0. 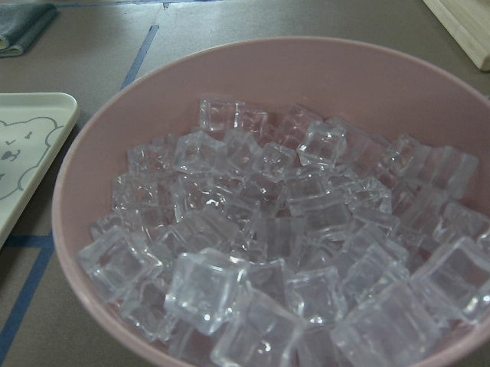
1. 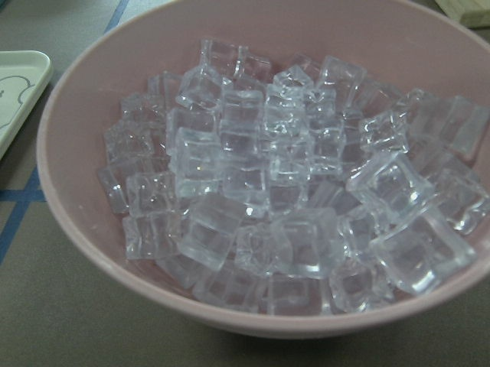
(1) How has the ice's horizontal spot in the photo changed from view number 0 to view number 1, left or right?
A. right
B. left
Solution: A
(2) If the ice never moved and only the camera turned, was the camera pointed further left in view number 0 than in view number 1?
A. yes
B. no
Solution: B
